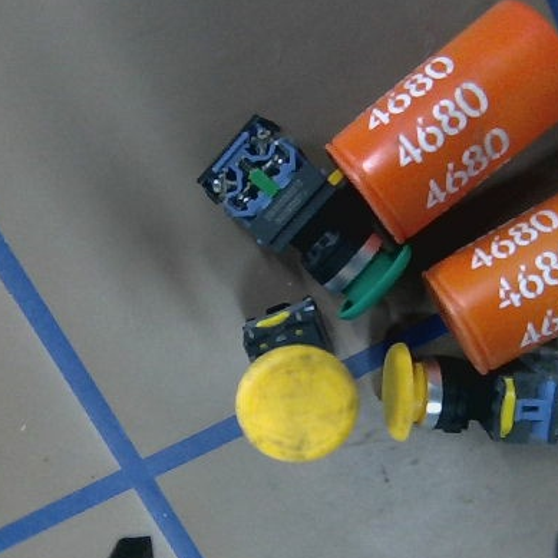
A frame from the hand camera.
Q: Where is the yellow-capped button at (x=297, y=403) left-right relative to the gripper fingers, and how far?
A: left: 1.5 cm
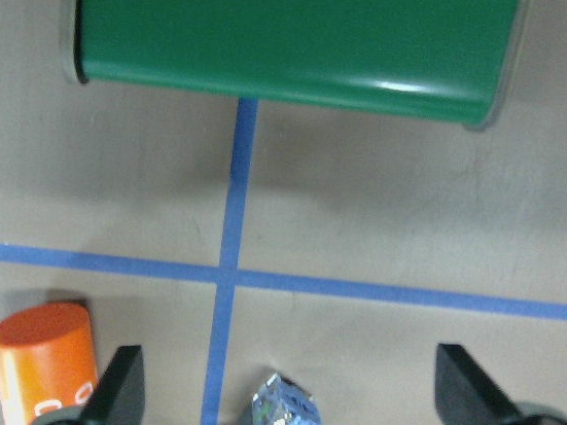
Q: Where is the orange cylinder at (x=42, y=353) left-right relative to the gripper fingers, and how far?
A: left: 11.0 cm
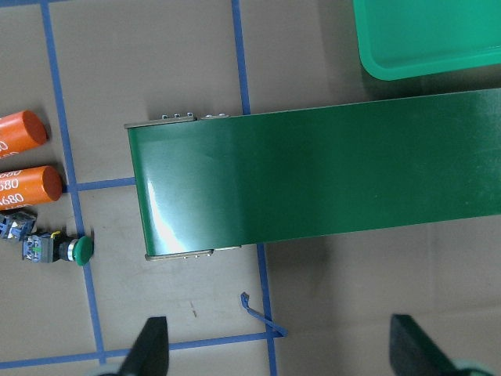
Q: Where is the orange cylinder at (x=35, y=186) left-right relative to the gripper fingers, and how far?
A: left: 27.4 cm
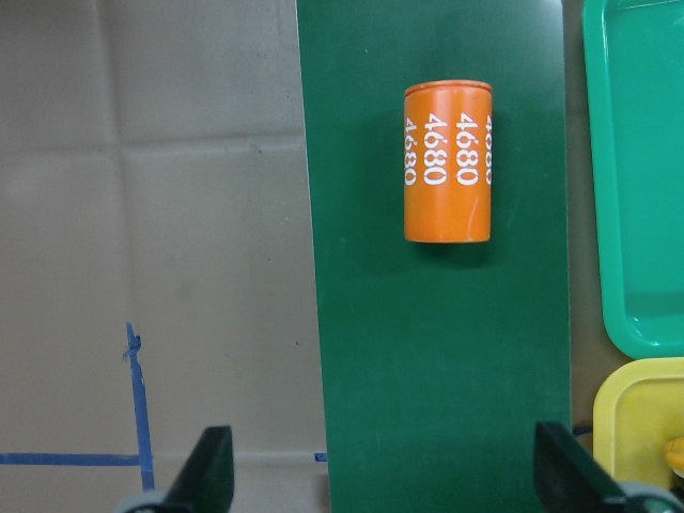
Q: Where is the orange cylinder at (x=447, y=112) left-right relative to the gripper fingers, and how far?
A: right: 3.9 cm
